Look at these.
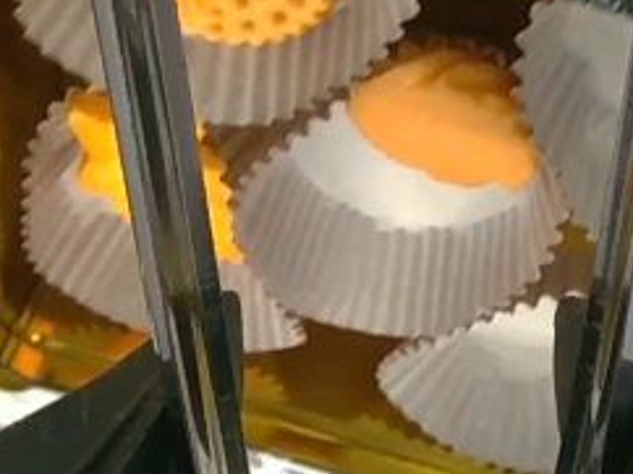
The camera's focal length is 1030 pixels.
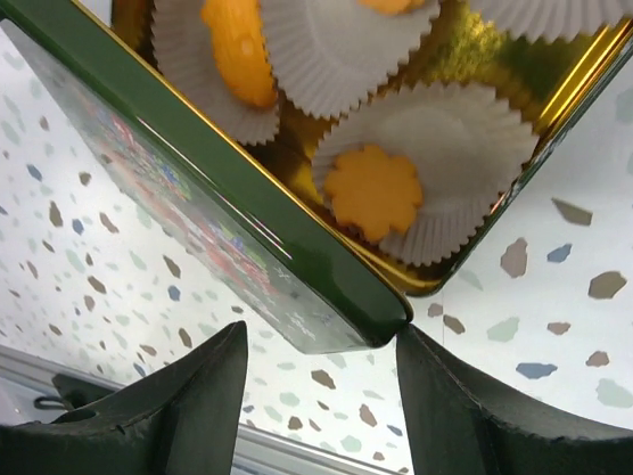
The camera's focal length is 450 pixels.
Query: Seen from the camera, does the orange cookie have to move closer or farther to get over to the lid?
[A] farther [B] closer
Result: B
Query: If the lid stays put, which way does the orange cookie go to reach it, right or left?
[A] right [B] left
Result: B
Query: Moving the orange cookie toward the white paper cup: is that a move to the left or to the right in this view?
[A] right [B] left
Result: A
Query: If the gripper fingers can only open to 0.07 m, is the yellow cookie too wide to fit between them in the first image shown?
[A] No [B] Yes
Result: A
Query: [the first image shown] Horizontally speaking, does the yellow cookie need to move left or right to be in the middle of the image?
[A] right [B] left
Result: B
